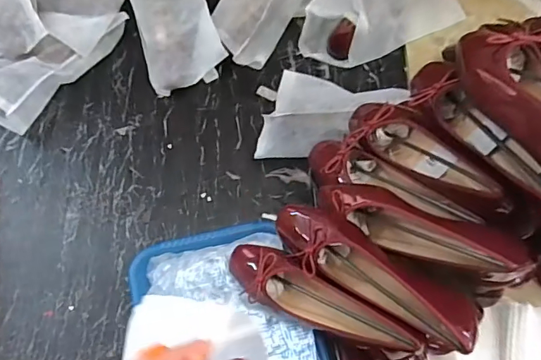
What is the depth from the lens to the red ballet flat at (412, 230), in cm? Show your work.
Edges: (317, 196), (532, 271)
True size across the view ≈ 27.7 cm
Apparent size = √((532 − 317)² + (271 − 196)²) = 228 px
Focal length ≈ 460 px
Depth = focal length × true size / apparent size = 460 × 27.7 / 228 = 55.9 cm
